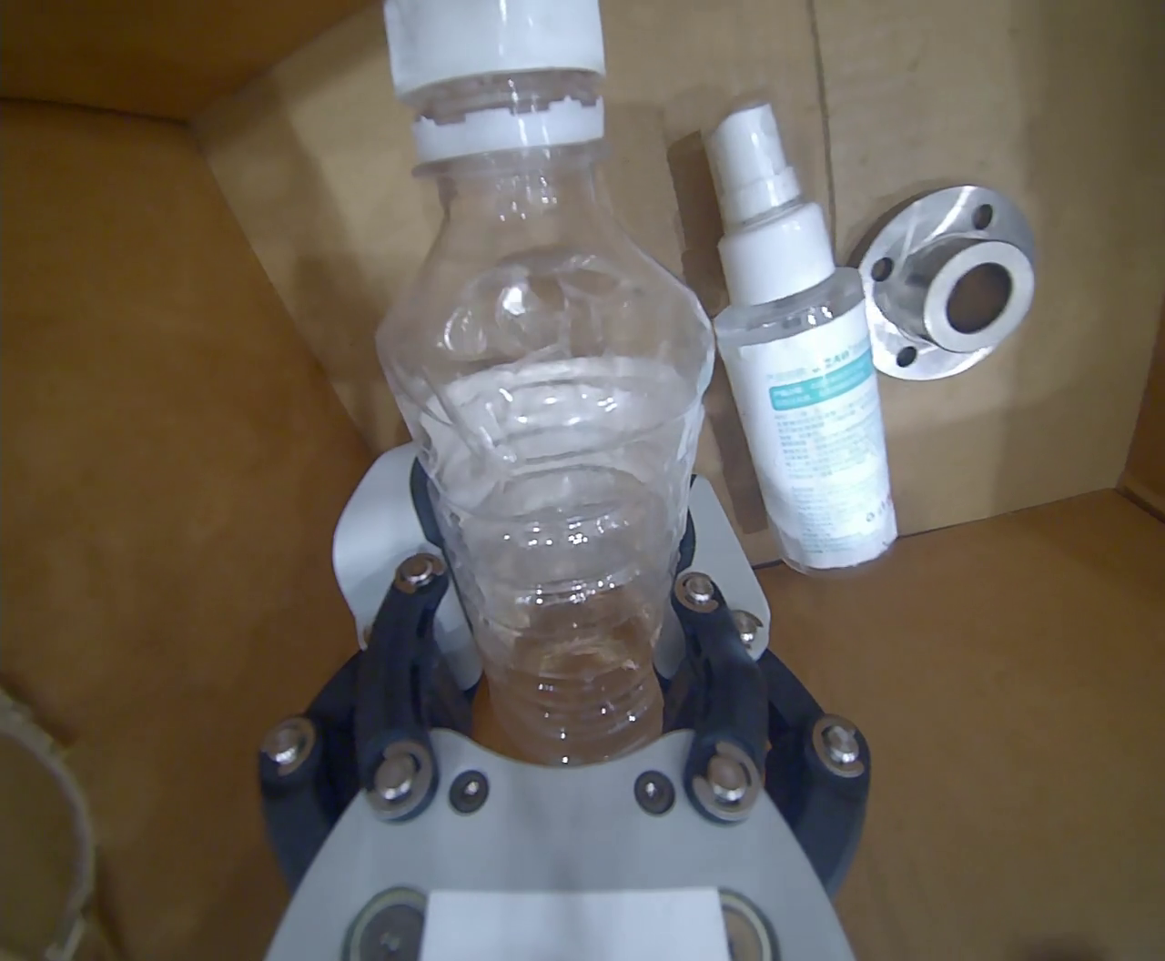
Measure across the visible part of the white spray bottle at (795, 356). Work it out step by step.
Physical size ≈ 12.6 cm
Edges: (758, 106), (828, 571)
Apparent size = √((828 − 758)² + (571 − 106)²) = 470 px
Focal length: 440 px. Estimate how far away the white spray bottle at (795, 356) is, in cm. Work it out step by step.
Depth = focal length × physical size ÷ apparent size = 440 × 12.6 ÷ 470 = 11.8 cm
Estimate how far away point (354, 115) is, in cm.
11.9
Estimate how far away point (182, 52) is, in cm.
9.1
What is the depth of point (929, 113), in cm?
10.7
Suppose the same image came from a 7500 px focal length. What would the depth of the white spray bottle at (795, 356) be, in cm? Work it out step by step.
Depth = focal length × physical size ÷ apparent size = 7500 × 12.6 ÷ 470 = 201.1 cm
